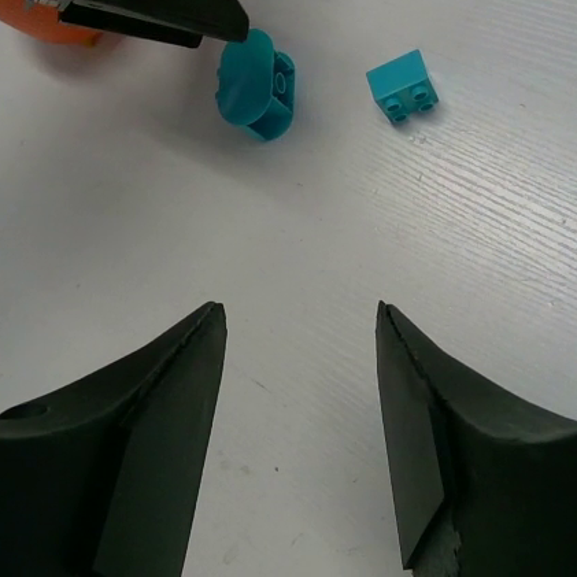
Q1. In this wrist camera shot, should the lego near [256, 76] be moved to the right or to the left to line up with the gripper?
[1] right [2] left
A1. [1]

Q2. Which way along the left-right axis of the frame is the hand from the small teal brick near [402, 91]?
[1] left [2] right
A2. [1]

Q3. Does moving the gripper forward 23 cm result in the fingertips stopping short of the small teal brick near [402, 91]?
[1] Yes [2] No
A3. [2]

